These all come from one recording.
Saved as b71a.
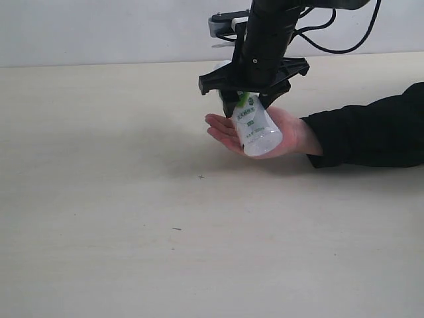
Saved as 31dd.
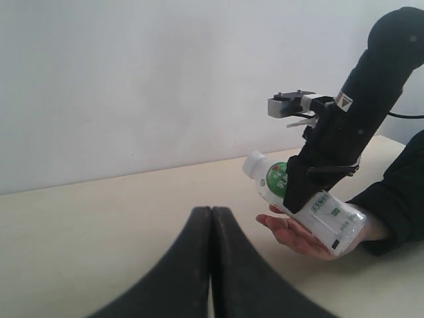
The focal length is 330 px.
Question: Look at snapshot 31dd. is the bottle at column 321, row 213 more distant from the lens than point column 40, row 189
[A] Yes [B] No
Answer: B

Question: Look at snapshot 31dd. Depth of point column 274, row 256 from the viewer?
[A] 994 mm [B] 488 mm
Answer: B

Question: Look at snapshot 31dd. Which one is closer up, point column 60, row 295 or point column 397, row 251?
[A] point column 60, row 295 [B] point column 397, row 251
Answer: A

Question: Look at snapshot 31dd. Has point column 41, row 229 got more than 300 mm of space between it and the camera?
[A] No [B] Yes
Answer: B

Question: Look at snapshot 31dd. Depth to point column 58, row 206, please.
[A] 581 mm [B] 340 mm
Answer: A

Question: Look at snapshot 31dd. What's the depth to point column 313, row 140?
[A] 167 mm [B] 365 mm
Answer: B

